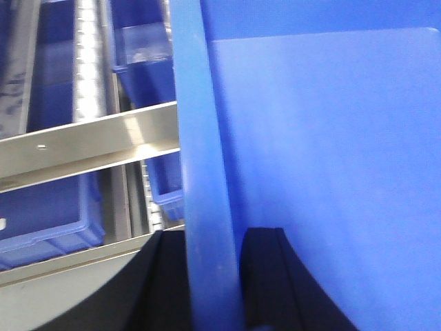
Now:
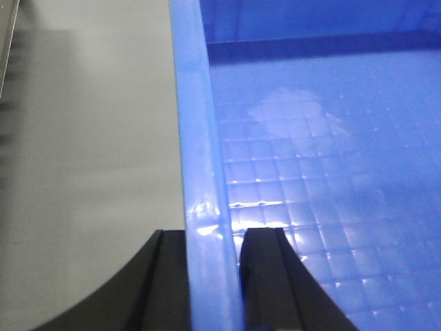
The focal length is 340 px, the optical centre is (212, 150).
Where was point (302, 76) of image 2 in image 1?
[303, 76]
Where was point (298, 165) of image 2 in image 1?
[299, 165]
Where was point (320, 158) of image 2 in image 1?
[322, 158]
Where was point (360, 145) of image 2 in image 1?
[362, 145]
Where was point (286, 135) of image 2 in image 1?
[287, 135]
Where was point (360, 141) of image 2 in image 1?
[362, 141]
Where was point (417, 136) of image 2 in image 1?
[419, 136]
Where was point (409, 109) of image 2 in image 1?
[411, 109]
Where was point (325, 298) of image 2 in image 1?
on the gripper
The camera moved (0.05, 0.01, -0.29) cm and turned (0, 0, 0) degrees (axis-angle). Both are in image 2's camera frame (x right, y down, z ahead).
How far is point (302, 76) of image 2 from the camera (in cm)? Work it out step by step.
Match in image 1: (303, 76)
Lens distortion: small
Corrected for the turn = (303, 76) rotated by (0, 0, 0) degrees = (303, 76)
Parallax in x = 303 - 302 = 1 px, too small to triangulate
Estimated depth ≈ 34.2 cm
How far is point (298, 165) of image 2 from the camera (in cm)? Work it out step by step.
Match in image 1: (299, 165)
Lens distortion: small
Corrected for the turn = (299, 165) rotated by (0, 0, 0) degrees = (299, 165)
Parallax in x = 299 - 298 = 1 px, too small to triangulate
Estimated depth ≈ 29.5 cm
